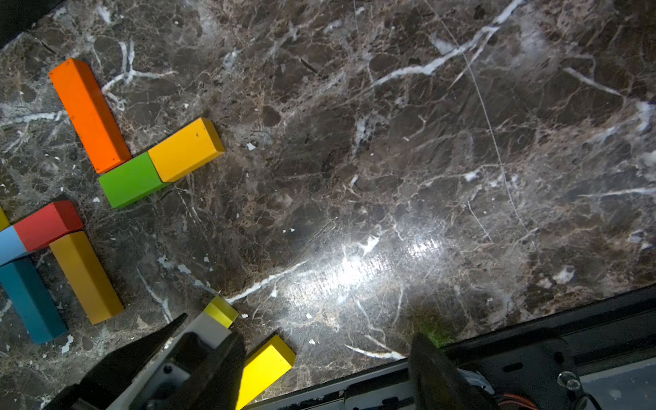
The orange block at (73, 81) is to the right of the end effector, true? -> no
Estimate the sideways and vertical offset of the green block at (131, 181) from the gripper's line of sight. Round it. -> The move is 0.18 m left and 0.01 m up.
How far is the short yellow block at (219, 309) in front of your fingers, counting only the direction they point? Round it. -> Still 0.10 m.
